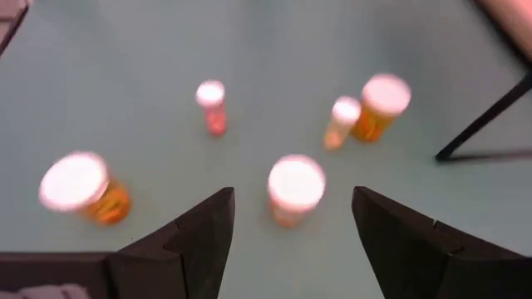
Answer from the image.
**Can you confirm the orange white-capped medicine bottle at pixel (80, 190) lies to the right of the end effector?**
No

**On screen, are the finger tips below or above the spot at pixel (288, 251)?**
Above

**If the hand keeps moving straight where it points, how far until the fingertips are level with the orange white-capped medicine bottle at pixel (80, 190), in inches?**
Approx. 3.2 inches

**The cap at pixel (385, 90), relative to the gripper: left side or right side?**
Right

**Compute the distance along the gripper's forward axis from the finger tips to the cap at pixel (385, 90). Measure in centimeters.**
Approx. 17.8 centimeters

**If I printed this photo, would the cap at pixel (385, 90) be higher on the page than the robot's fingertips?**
Yes

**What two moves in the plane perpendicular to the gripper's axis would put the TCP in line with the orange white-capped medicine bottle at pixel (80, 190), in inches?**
6.0 inches to the left, 1.7 inches down

